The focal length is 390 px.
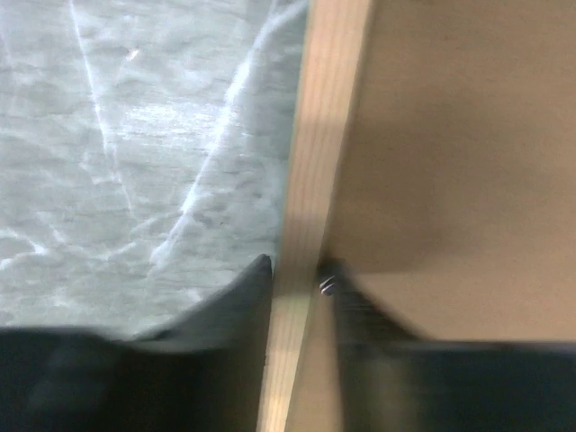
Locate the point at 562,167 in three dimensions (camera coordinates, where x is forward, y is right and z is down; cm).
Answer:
(12.6, 9.4, -1.7)

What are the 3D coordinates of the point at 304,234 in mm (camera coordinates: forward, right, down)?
(137, 6, 6)

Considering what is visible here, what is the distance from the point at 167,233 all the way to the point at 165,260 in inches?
0.56

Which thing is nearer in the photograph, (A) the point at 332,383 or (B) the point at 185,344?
(B) the point at 185,344

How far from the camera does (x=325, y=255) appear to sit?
145 mm

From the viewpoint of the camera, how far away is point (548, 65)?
11.0 centimetres

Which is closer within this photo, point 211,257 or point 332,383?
point 211,257

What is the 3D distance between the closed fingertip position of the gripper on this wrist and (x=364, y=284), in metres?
0.026

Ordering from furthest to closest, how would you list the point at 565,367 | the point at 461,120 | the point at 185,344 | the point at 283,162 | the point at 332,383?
the point at 332,383
the point at 283,162
the point at 461,120
the point at 185,344
the point at 565,367

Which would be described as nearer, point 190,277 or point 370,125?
point 370,125

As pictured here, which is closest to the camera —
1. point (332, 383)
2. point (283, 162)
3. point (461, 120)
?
point (461, 120)

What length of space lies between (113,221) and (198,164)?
4.4cm

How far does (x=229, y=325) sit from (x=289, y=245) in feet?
0.190

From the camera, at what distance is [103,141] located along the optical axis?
139 millimetres

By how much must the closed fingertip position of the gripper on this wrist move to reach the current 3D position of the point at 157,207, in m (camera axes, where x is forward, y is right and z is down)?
(0.003, -0.056, -0.022)

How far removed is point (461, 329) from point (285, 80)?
0.128 meters

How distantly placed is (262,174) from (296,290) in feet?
0.152

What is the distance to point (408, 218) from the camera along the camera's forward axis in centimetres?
13.7

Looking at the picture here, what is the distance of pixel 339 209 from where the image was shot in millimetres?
136

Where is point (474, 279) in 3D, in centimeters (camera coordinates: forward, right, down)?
(15.1, 7.6, 2.6)

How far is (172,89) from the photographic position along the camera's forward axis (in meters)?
0.129

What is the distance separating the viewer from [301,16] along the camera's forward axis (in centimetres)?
11.5

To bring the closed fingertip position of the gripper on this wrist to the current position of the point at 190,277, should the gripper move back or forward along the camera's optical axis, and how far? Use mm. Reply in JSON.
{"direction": "forward", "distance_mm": 21}

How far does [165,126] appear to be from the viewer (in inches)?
5.33

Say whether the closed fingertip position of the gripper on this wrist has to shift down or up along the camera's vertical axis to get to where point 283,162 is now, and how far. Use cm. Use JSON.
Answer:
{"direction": "up", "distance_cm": 3.8}

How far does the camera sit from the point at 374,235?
0.463 feet
